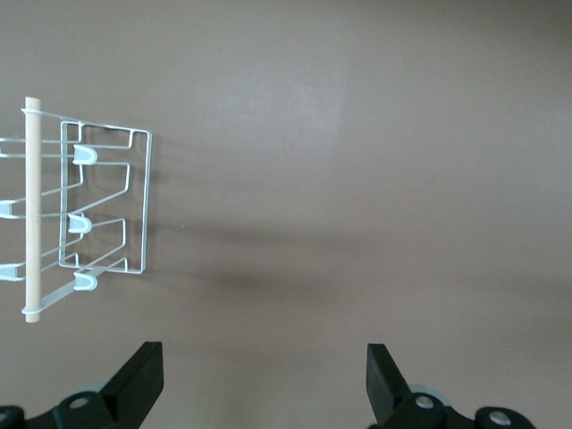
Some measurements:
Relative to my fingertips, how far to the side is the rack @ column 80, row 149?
21.7 centimeters to the left to line up with the rack @ column 80, row 149.
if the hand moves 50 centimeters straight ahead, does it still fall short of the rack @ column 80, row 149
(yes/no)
No
